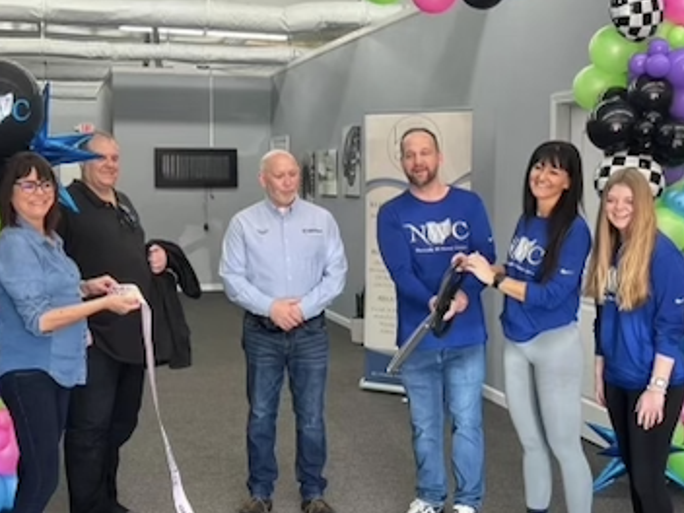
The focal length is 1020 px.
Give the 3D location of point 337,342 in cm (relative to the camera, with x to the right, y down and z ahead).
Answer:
(-4, 77, 909)

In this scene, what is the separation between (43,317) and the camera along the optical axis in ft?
10.0

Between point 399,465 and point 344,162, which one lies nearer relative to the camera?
point 399,465

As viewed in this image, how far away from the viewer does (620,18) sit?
14.1 feet

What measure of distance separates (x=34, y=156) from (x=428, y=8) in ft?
5.99

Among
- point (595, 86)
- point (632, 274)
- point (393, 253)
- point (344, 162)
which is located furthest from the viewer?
point (344, 162)

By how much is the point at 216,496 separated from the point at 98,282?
160cm

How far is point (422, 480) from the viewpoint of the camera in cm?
419

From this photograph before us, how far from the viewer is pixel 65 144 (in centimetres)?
373

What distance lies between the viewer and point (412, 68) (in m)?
8.09

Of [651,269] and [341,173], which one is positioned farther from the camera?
[341,173]

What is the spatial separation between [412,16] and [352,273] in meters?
2.63

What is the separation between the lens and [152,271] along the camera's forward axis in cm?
402

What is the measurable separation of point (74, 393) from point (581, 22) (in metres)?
3.39

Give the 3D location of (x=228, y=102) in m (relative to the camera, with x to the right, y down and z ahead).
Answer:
(-1.46, -1.98, 13.02)

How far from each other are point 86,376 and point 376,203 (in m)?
3.87

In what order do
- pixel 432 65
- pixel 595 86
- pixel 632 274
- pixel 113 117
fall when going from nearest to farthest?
1. pixel 632 274
2. pixel 595 86
3. pixel 432 65
4. pixel 113 117

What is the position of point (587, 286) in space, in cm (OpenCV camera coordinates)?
(84, 10, 349)

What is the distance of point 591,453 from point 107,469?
2.50 metres

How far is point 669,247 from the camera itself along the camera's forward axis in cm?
329

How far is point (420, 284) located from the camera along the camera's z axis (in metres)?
3.91

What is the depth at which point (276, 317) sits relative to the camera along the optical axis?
155 inches

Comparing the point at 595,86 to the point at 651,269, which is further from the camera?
the point at 595,86
